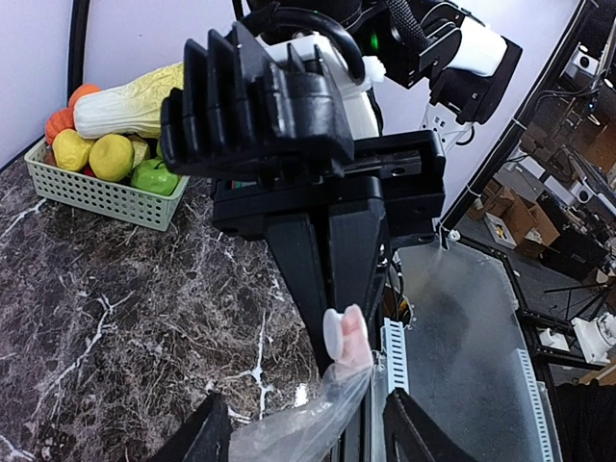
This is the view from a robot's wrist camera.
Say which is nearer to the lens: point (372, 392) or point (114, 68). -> Point (372, 392) is closest.
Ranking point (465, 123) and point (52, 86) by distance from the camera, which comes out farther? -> That would be point (52, 86).
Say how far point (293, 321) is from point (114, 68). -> My estimate is 68.3 cm.
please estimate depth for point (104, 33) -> Roughly 56.6 cm.
